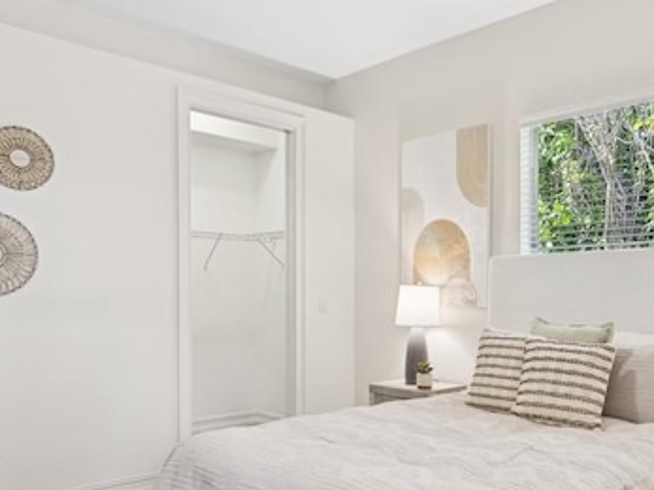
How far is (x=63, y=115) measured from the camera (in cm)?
381

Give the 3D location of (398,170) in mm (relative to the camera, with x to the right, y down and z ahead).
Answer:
(543, -544, 4699)

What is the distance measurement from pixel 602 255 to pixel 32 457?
10.5 feet

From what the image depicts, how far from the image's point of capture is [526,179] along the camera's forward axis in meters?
3.81

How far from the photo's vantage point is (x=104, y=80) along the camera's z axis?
3.95 m

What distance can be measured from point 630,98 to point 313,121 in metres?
2.36

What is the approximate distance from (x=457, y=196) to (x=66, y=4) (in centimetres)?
264

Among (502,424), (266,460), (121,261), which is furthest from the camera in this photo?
(121,261)

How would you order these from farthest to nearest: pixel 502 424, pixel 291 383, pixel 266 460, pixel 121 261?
pixel 291 383
pixel 121 261
pixel 502 424
pixel 266 460

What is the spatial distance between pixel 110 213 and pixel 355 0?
1900 millimetres

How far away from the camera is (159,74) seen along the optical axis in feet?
13.6

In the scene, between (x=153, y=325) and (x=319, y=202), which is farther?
(x=319, y=202)

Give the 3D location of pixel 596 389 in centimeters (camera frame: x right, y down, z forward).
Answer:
(108, 58, 237)

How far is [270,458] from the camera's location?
2.00 m

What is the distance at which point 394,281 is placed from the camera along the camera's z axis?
15.2 ft

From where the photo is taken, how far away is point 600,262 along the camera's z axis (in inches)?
124

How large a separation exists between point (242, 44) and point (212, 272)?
2.07m

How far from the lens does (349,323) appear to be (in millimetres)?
4983

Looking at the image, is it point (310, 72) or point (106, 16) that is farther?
point (310, 72)

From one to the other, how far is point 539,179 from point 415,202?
0.99m

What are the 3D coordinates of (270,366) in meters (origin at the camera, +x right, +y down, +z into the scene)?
(-0.49, 1.12, 5.86)

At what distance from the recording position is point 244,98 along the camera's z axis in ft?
14.8

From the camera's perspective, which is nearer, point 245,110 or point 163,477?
point 163,477
